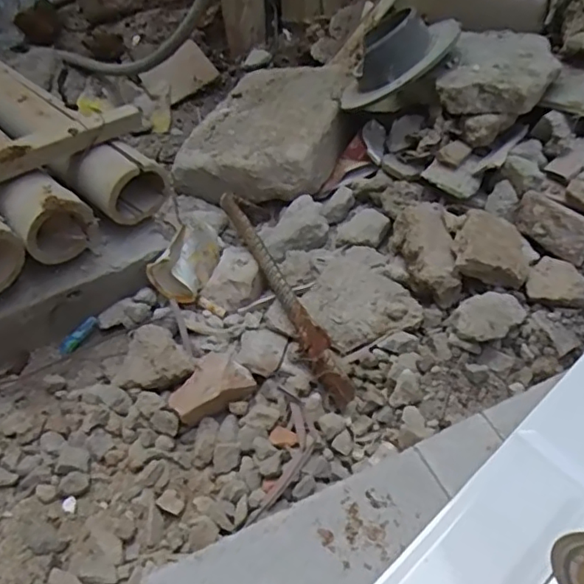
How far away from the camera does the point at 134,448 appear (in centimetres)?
56.0

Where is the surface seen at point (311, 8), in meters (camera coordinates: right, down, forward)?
(0.033, -0.485, 1.006)

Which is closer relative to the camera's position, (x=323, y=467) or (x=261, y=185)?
(x=323, y=467)

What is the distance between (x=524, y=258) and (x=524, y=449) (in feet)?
0.81

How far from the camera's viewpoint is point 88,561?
18.88 inches

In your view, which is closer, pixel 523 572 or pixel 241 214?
pixel 523 572

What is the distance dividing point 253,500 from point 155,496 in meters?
0.09

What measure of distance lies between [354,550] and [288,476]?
11.4 centimetres

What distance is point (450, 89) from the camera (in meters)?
0.67

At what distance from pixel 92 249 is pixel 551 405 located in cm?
48.6

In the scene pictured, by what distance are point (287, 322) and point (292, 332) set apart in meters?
0.01

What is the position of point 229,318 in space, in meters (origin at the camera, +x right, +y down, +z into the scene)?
(-0.069, 0.029, 0.649)

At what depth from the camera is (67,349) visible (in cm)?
64.4

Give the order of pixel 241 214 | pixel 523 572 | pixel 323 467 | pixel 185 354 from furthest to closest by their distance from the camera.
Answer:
1. pixel 241 214
2. pixel 185 354
3. pixel 323 467
4. pixel 523 572

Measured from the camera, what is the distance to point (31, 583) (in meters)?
0.47

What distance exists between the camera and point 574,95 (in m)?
0.70

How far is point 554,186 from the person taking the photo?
26.19 inches

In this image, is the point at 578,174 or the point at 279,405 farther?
the point at 578,174

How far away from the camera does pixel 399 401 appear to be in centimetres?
55.8

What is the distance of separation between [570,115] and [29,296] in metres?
0.63

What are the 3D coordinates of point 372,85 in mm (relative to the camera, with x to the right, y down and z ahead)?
(98, -253, 720)

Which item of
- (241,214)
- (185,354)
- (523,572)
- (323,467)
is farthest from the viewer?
(241,214)

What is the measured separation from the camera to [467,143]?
695 mm
